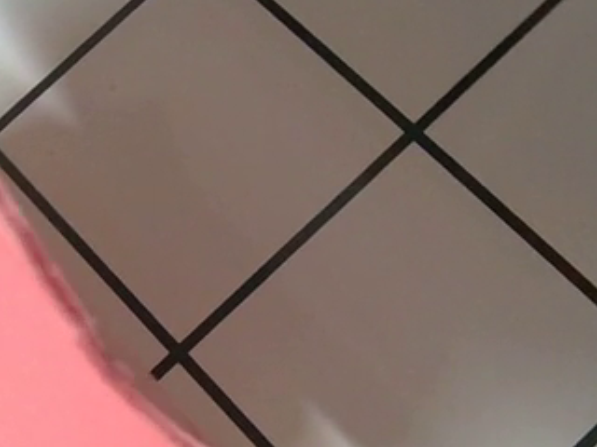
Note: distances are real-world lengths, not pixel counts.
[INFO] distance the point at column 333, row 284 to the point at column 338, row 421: 4.1 cm
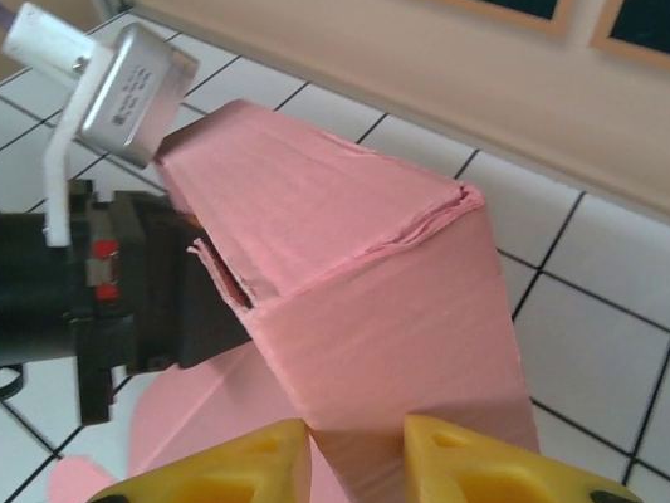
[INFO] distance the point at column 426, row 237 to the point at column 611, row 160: 41.8 cm
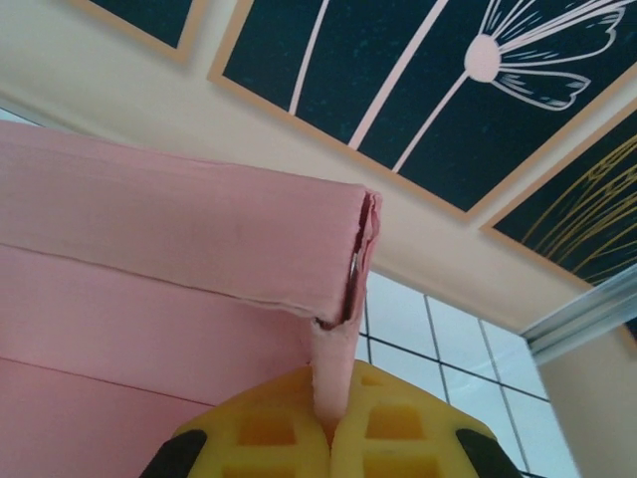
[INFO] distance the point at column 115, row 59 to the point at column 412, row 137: 28.8 cm
